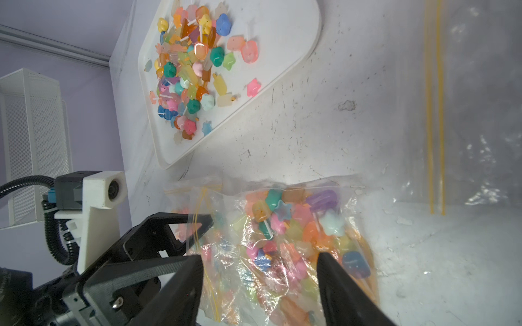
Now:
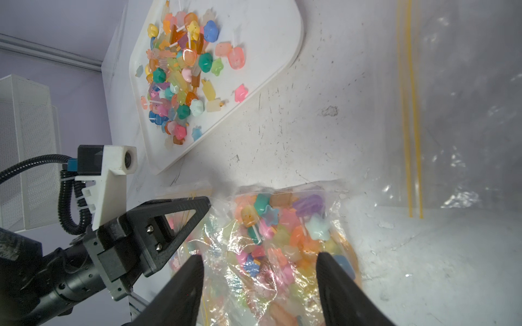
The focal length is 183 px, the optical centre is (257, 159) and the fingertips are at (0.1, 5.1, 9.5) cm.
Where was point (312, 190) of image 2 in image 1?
[326, 186]
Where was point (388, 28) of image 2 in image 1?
[412, 20]
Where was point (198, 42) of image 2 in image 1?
[210, 35]
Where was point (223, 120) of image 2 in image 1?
[234, 114]
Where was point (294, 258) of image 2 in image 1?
[307, 254]
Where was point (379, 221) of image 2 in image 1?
[397, 218]
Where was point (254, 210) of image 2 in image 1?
[266, 206]
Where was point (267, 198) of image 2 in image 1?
[280, 194]
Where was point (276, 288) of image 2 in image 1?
[288, 284]
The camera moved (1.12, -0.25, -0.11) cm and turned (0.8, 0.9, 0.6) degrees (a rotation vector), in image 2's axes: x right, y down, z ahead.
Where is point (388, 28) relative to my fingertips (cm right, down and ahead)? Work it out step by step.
Same point in image 1: (412, 20)
Lens distortion: small
Without the rotation = (412, 20) rotated by (-0.8, -0.9, -0.6) degrees = (404, 24)
Disparity in x = 404 - 388 = 16 px
Pixels from centre = 404 - 257 = 147 px
Depth = (focal length * move right - pixels from centre * move ahead) / disparity = (183 * 1.12 - 147 * (-0.11)) / 16 = (204.96 - (-16.17)) / 16 = 221.13 / 16 = 13.8 cm
Right of the camera ≈ 9.9 cm
Down from the camera ≈ -9.2 cm
From the fingertips = (right, down, depth) - fingertips = (9.9, -9.2, 13.8) - (0.1, 5.1, 9.5) = (9.8, -14.3, 4.3) cm
Between the fingers? no
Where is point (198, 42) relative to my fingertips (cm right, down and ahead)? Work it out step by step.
Same point in image 1: (210, 35)
Lens distortion: small
Without the rotation = (210, 35) rotated by (-0.8, -0.9, -0.6) degrees = (206, 39)
Disparity in x = 206 - 198 = 8 px, too small to triangulate
Depth ≈ 24.9 cm
Right of the camera ≈ -8.0 cm
Down from the camera ≈ -14.9 cm
From the fingertips = (right, down, depth) - fingertips = (-8.0, -14.9, 24.9) - (0.1, 5.1, 9.5) = (-8.1, -20.0, 15.4) cm
Between the fingers? no
